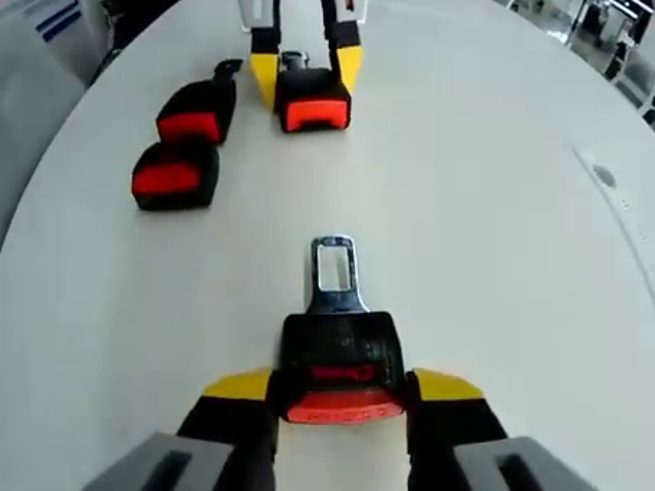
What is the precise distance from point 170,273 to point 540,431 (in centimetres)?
21.4

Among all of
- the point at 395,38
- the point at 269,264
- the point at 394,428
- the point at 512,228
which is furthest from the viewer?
the point at 395,38

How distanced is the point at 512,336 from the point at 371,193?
116mm

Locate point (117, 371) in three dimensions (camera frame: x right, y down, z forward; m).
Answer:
(-0.104, 0.063, 0.115)

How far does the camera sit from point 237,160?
189 millimetres

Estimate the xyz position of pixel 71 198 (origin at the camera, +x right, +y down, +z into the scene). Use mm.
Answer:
(-195, -34, 168)

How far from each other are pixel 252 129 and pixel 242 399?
18.3cm

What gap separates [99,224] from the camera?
15.8 cm

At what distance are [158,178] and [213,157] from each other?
0.117 feet

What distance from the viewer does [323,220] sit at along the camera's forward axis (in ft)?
0.55

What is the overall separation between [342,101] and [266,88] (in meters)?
0.06

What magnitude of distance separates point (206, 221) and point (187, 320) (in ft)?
0.19

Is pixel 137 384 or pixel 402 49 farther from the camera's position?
pixel 402 49

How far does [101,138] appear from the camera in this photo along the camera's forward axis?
0.20 metres

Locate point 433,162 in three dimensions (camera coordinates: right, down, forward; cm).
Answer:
(7.3, -5.7, 19.7)

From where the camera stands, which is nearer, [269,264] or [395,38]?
[269,264]

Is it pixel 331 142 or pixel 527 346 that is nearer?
pixel 527 346

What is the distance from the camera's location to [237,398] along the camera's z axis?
0.273ft

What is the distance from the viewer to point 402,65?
0.918 feet

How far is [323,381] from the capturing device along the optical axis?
105mm

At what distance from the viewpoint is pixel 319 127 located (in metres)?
0.20

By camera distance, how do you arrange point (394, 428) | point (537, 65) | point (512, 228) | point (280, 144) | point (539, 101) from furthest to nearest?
1. point (537, 65)
2. point (539, 101)
3. point (280, 144)
4. point (512, 228)
5. point (394, 428)

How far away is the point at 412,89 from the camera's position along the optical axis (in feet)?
0.82
